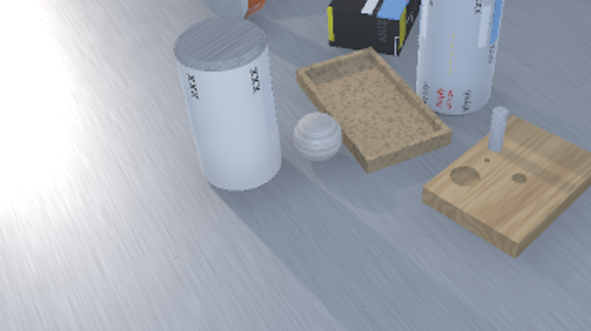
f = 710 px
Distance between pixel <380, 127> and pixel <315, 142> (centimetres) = 7.4 cm
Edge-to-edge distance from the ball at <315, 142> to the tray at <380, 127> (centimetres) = 0.6 cm
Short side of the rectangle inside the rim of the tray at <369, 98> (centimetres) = 6.8 cm
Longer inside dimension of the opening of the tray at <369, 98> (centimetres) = 13.2 cm
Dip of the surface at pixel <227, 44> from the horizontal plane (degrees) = 0°
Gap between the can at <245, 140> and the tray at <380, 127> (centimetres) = 5.4 cm
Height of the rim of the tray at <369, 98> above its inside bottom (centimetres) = 0.9 cm
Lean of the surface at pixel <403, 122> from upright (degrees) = 90°
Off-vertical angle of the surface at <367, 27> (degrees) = 0°
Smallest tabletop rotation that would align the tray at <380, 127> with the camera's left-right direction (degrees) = 67°
